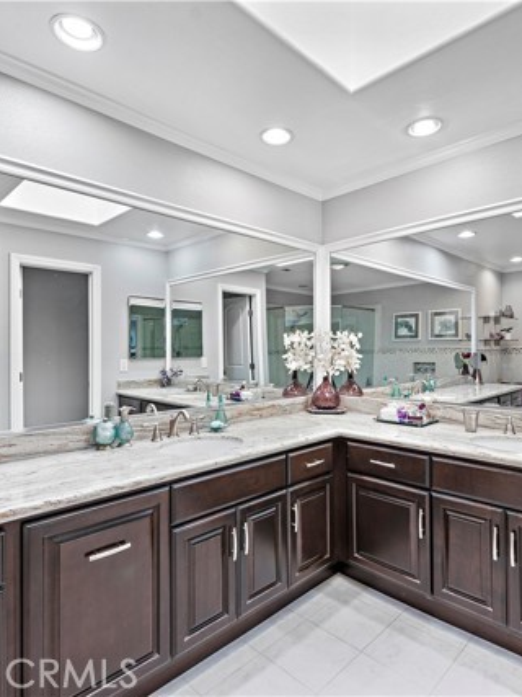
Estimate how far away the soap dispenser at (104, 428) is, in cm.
195.6
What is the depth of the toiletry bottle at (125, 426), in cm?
202.1
